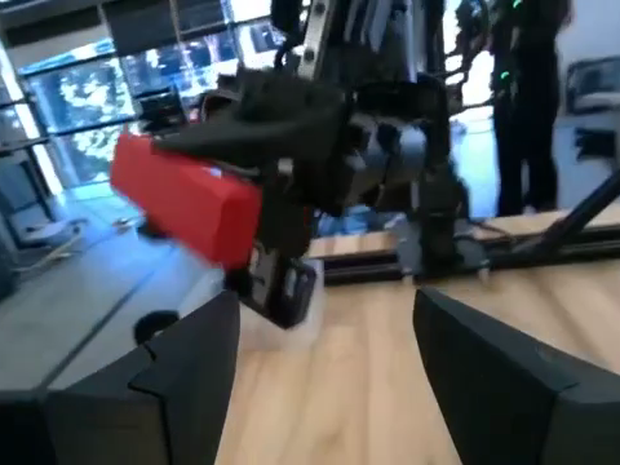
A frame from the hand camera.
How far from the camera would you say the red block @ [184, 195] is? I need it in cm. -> From where the picture was taken, the red block @ [184, 195] is about 13.8 cm away.
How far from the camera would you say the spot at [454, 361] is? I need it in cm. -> From where the picture was taken, the spot at [454, 361] is about 8.6 cm away.
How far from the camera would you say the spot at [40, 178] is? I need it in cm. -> From where the picture was taken, the spot at [40, 178] is about 439.2 cm away.
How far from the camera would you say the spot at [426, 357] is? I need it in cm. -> From where the picture was taken, the spot at [426, 357] is about 9.9 cm away.
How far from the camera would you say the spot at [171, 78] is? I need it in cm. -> From where the picture was taken, the spot at [171, 78] is about 434.3 cm away.
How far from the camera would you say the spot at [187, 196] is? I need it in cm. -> From where the picture was taken, the spot at [187, 196] is about 13.6 cm away.
